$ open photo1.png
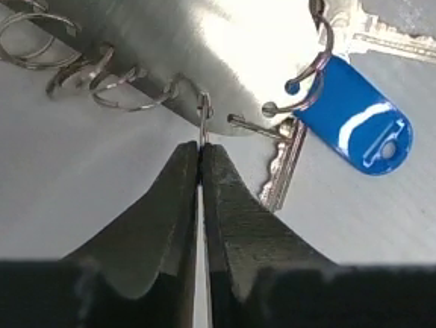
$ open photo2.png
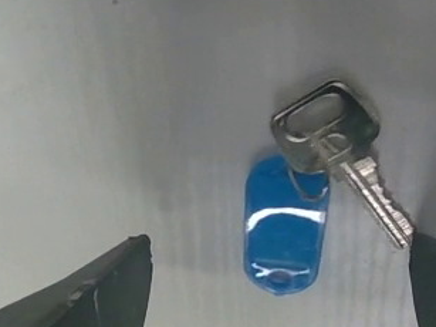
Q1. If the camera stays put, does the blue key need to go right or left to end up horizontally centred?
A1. left

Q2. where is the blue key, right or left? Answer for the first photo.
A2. right

